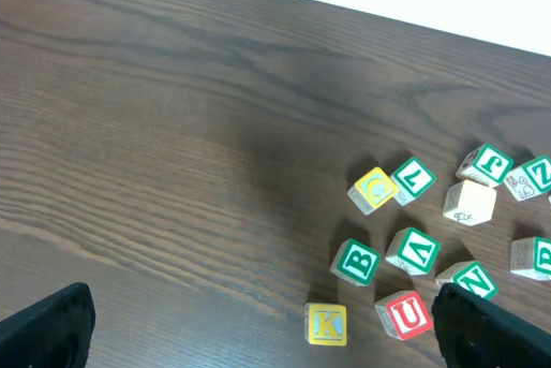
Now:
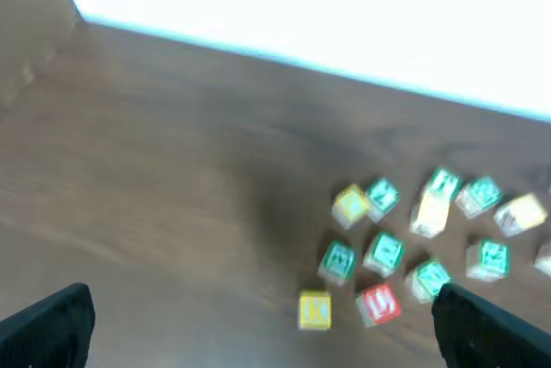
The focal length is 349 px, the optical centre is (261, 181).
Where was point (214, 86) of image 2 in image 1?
[201, 28]
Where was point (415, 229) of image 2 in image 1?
[452, 215]
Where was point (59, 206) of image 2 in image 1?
[9, 188]
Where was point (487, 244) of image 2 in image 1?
[543, 237]
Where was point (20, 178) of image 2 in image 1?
out of view
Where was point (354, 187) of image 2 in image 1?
[377, 166]
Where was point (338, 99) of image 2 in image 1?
[357, 45]
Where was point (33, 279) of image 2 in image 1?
out of view
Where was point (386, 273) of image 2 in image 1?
[415, 271]
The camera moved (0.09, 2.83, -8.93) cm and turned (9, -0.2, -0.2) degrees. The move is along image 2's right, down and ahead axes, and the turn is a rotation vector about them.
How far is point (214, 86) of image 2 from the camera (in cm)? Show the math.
Same point in image 1: (201, 28)
Lens distortion: small
With the camera's turn undone = (201, 28) rotated by (-9, 0.2, 0.2) degrees = (206, 89)
Disparity in x = 206 - 214 = -8 px, too small to triangulate
Depth ~ 51.6 cm
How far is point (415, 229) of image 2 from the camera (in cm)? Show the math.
Same point in image 1: (452, 215)
Lens distortion: small
With the camera's turn undone = (452, 215) rotated by (-9, 0.2, 0.2) degrees = (459, 272)
Disparity in x = 459 - 415 = 44 px
Pixels from centre = 459 - 261 = 198 px
Depth = (focal length * move right - pixels from centre * move ahead) / disparity = (349 * 0.09 - 198 * (-8.93)) / 44 = (31.41 - (-1768.14)) / 44 = 1799.55 / 44 = 40.9 cm
